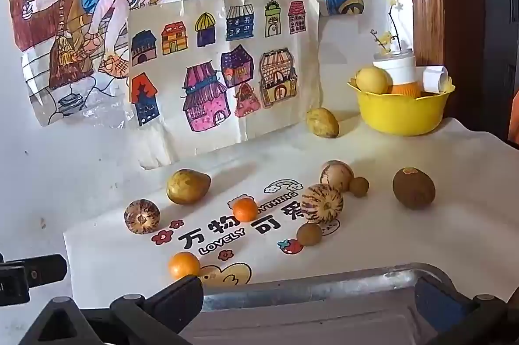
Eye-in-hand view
**Question:** Relative to the small round brown fruit @ (415,191), is steering to the right a move away from or toward it?
A. away from B. toward
**Answer:** B

**Question:** Suppose the left side of the image were blacked out. Would the small round brown fruit @ (415,191) be hidden?
A. no B. yes
**Answer:** A

